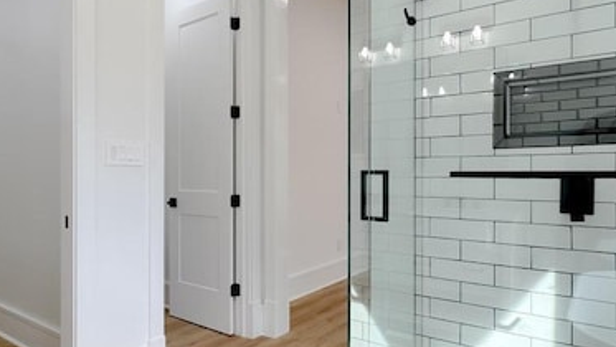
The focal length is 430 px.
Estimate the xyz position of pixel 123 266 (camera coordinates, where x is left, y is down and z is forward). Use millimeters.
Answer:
(926, 467, 2115)

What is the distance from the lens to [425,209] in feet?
7.57

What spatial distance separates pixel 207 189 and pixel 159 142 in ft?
2.79

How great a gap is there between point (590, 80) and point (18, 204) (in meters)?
3.31

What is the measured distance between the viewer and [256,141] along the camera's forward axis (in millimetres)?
2927

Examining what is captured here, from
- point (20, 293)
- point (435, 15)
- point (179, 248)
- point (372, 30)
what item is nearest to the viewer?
point (372, 30)

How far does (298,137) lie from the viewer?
3952mm

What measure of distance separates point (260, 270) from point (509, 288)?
1.56m

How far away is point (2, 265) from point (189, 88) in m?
1.80

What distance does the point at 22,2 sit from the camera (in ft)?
9.01

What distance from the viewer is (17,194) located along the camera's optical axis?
9.14 ft

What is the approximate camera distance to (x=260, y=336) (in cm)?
293

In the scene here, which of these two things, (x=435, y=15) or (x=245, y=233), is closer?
(x=435, y=15)

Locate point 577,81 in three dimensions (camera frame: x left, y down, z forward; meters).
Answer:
(-1.19, -0.41, 1.93)

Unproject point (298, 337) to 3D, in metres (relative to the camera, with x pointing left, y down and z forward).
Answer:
(0.07, 1.13, 2.94)

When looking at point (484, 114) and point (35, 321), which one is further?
point (35, 321)

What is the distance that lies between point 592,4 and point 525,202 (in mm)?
906

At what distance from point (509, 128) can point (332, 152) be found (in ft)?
7.94

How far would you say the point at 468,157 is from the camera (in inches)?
86.1

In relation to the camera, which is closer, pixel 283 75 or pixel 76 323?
pixel 76 323

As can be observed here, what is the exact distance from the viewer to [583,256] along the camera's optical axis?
1.92 metres

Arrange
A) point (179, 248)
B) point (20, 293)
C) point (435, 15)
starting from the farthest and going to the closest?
point (179, 248), point (20, 293), point (435, 15)

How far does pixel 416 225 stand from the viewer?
2311mm
